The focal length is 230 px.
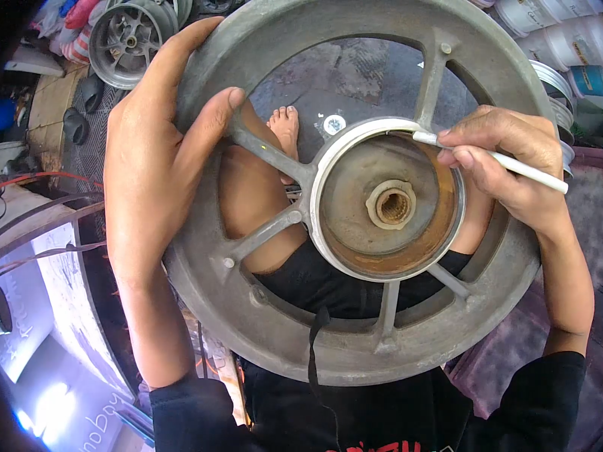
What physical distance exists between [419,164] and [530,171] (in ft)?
0.427

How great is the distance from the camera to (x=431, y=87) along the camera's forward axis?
15.3 centimetres

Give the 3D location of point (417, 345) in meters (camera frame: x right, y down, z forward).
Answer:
(0.132, 0.143, 0.221)

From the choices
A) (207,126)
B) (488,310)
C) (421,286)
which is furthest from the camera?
(421,286)

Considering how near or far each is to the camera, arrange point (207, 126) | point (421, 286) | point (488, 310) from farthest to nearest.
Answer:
point (421, 286)
point (488, 310)
point (207, 126)

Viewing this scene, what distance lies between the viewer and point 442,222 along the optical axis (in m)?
0.220

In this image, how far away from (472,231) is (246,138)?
0.291 meters

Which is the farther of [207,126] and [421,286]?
[421,286]

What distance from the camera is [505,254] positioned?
0.621 feet

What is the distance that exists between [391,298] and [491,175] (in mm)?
177

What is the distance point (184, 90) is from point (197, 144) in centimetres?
4.3

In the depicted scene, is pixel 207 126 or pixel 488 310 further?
pixel 488 310

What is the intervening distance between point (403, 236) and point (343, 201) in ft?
0.269

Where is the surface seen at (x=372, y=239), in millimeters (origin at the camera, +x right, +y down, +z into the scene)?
(77, 15, 243)

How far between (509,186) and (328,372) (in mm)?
232

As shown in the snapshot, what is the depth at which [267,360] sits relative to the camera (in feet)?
0.632

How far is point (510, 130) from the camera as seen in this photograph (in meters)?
0.077

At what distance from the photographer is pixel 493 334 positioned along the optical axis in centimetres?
66.6

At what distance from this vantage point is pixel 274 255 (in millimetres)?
282

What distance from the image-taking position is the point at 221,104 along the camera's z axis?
0.118 meters

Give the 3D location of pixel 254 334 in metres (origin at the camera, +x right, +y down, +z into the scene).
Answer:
(-0.046, 0.101, 0.197)

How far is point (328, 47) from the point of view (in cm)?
58.2
